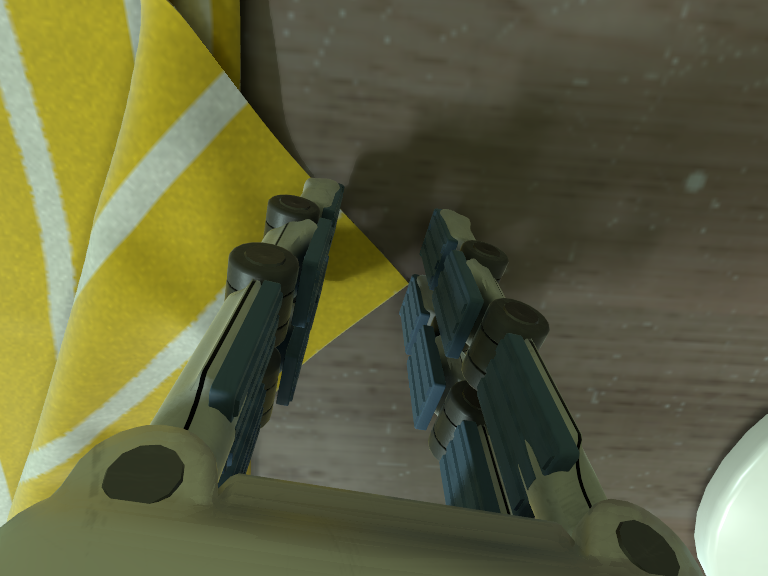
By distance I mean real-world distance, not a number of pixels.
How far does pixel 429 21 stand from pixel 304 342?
0.112m

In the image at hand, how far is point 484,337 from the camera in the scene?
4.03 inches

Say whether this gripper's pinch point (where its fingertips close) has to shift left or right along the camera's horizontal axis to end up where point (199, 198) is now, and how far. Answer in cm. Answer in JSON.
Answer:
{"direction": "left", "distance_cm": 6.2}

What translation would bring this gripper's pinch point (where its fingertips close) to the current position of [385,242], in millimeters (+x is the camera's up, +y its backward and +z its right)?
(15, -25, 4)

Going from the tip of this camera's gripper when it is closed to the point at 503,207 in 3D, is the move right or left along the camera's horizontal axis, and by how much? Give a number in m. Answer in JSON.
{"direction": "right", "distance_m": 0.050}

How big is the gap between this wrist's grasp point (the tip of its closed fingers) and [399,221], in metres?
0.033

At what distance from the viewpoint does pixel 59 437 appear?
189 mm

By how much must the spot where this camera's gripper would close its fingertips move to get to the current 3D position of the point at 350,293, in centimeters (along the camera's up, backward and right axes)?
(-0.5, -3.3, -1.0)

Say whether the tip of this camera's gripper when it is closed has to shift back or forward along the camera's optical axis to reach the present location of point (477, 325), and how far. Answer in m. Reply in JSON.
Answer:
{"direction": "back", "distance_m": 0.033}

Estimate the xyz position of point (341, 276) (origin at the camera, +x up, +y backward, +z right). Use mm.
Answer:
(5, -179, -18)

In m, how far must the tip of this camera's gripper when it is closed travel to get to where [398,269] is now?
0.032

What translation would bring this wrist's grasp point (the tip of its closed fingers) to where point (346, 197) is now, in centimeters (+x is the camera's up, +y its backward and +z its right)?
(3.2, -1.8, -1.1)

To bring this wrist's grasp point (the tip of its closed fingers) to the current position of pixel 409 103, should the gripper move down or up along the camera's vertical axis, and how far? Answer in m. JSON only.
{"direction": "up", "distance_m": 0.062}

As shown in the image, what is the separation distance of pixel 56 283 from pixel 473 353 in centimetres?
17.6

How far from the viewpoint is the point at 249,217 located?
0.532ft

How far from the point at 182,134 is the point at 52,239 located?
8.1cm

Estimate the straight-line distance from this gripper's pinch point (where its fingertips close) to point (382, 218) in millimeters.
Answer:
33

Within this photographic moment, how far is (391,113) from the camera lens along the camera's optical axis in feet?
0.509

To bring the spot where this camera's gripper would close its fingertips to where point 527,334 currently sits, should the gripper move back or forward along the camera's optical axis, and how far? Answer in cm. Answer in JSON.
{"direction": "back", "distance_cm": 5.2}

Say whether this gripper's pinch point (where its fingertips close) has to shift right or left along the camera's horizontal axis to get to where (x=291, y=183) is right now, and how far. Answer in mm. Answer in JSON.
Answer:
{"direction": "left", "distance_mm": 31}
